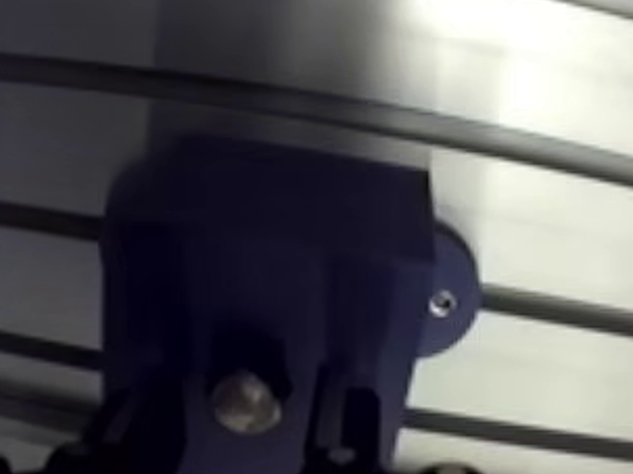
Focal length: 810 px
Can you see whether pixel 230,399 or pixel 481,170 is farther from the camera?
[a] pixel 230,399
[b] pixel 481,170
b
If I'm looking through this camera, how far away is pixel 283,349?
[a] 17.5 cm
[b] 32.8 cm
a
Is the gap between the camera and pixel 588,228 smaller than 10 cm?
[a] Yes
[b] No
b
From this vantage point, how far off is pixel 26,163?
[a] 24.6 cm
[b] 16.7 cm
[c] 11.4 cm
a
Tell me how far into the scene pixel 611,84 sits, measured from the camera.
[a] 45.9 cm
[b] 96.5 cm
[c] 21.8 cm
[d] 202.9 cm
c
